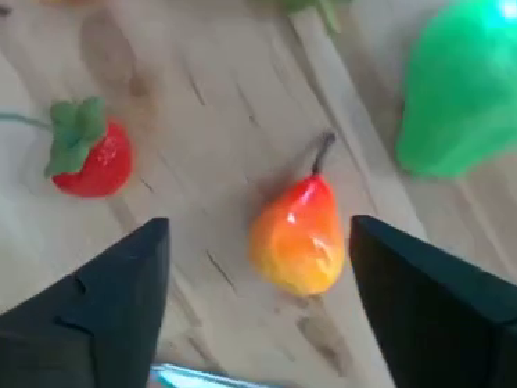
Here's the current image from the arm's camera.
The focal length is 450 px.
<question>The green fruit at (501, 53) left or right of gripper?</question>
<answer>right</answer>
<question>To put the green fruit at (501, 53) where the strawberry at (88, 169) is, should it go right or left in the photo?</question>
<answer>left</answer>
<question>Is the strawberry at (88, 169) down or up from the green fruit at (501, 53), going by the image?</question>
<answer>down</answer>
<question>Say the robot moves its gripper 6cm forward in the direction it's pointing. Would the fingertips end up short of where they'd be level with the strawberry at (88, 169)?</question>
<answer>no</answer>
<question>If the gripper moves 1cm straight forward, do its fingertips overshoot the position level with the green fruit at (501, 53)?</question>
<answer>no</answer>
